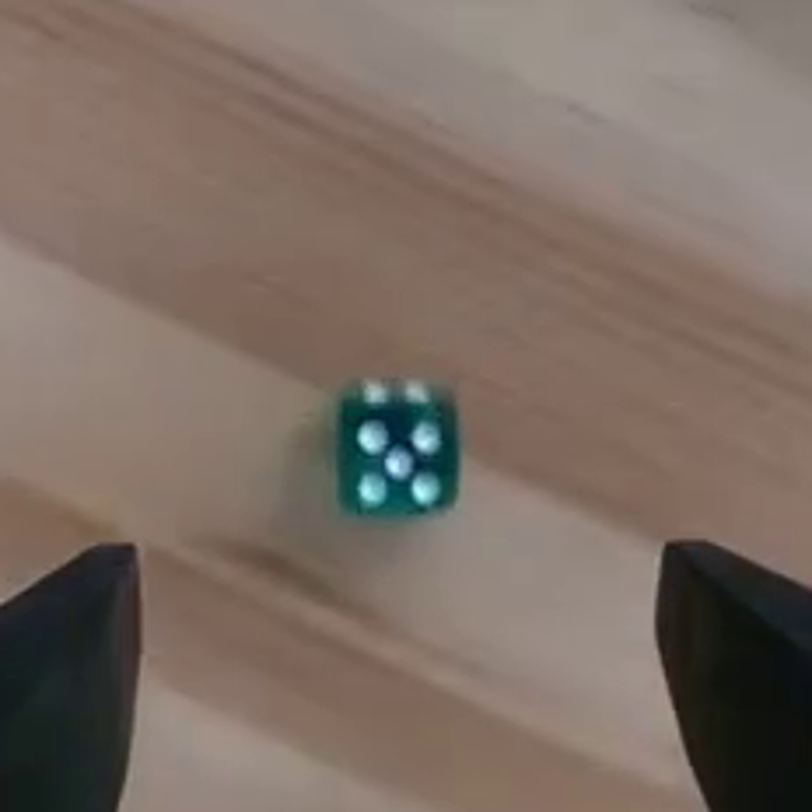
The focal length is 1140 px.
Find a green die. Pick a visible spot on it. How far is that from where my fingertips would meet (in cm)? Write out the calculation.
Where the fingertips would meet: pixel (420, 581), depth ≈ 10.9 cm
Green die: pixel (393, 453), depth ≈ 14.4 cm
Ahead = object depth - fingertip depth = 14.4 - 10.9 = 3.5 cm
Right of the fingertips ≈ 0.0 cm
Down from the fingertips ≈ -1.0 cm
Straight-line distance = √(ahead² + right² + down²) = √(3.5² + 0.0² + (-1.0)²) = 3.6 cm
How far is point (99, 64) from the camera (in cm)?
14.0
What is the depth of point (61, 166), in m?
0.142
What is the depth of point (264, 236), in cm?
14.3
